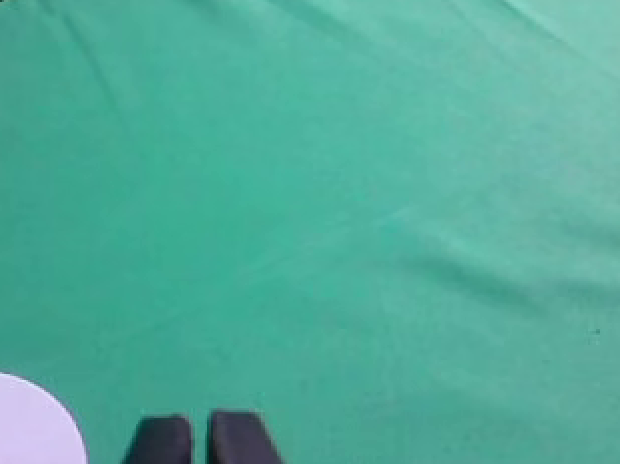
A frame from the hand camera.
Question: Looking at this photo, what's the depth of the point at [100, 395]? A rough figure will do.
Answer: 40 centimeters

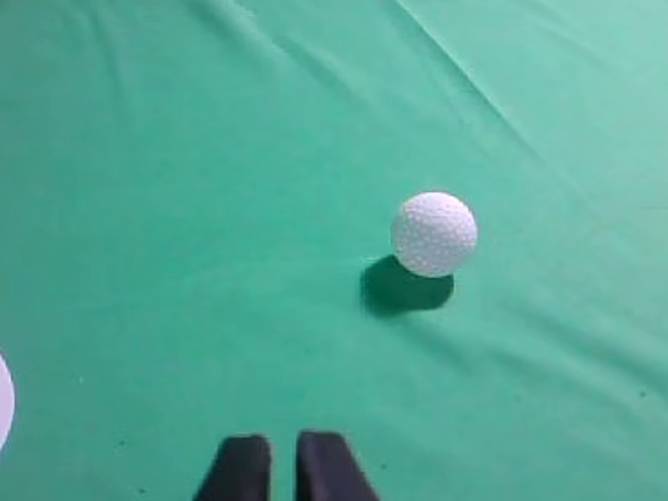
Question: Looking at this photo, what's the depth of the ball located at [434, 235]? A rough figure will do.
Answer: 40 centimeters

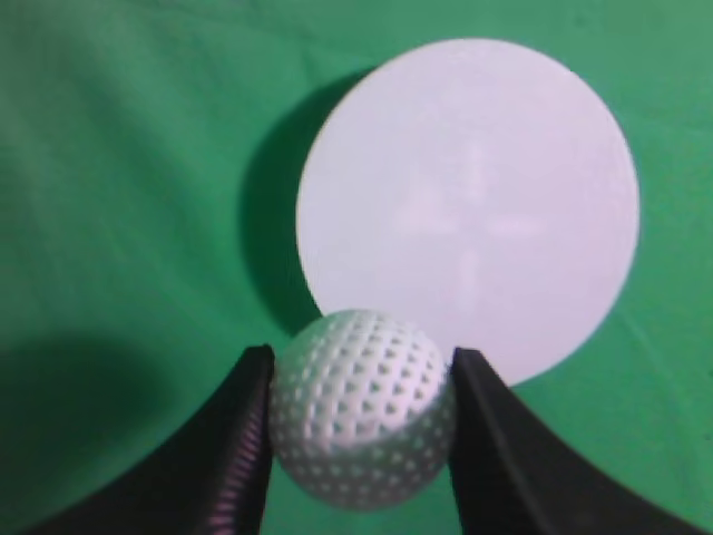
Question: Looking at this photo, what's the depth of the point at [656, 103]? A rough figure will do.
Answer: 19 centimeters

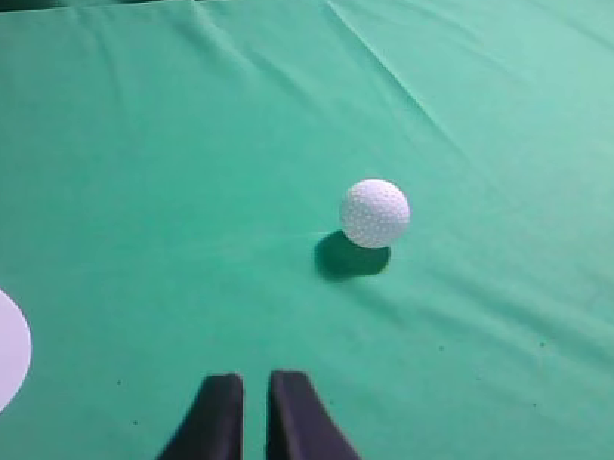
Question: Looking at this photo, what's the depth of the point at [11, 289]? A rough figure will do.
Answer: 37 centimeters

